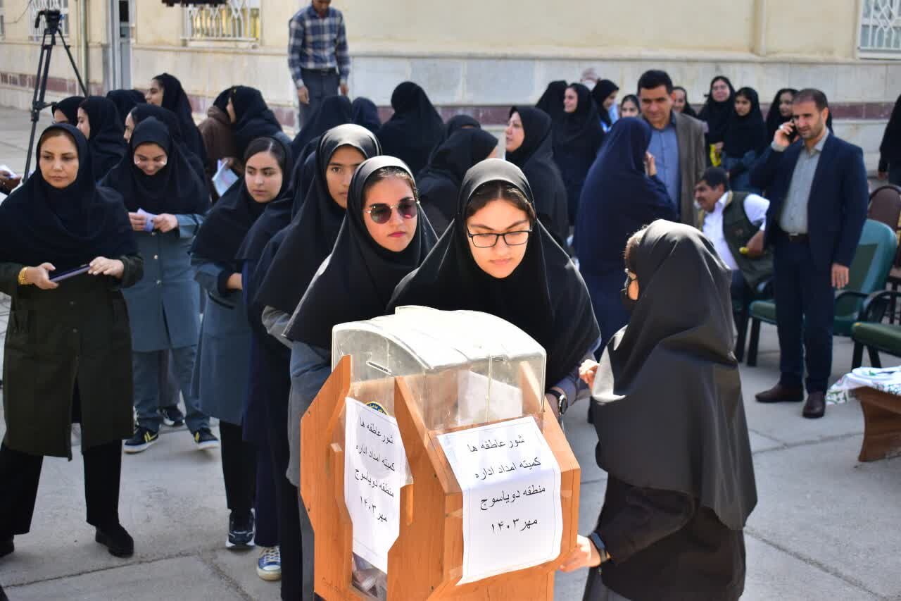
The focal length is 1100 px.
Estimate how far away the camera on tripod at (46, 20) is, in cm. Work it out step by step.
Edge pixels: (34, 21), (62, 21)
Actual span: about 23.9 cm
Apparent span = 62 - 34 = 28 px
Distance from the camera = focal length * actual span / apparent span = 1100 * 23.9 / 28 = 938.9 cm
